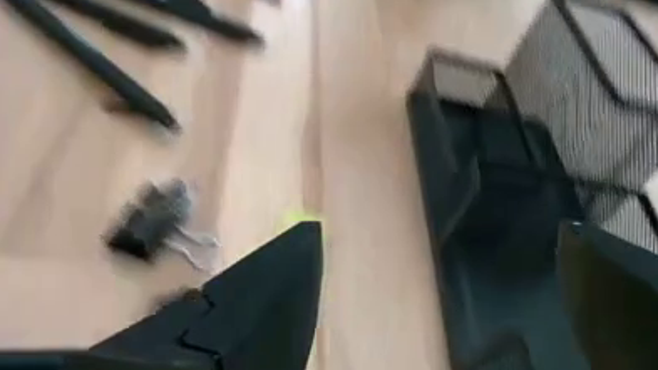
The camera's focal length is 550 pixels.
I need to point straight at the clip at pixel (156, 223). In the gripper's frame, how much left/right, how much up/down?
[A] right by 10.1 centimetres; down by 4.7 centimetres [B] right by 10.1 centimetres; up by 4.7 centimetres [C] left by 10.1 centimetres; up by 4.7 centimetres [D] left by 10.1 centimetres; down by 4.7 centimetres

D

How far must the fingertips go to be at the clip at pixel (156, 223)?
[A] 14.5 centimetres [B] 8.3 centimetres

A

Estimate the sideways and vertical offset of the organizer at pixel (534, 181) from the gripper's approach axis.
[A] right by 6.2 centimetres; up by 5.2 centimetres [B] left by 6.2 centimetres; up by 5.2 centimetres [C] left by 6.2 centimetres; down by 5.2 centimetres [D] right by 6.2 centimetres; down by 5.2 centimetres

D

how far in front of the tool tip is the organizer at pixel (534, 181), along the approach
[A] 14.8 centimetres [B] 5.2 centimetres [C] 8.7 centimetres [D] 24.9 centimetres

A

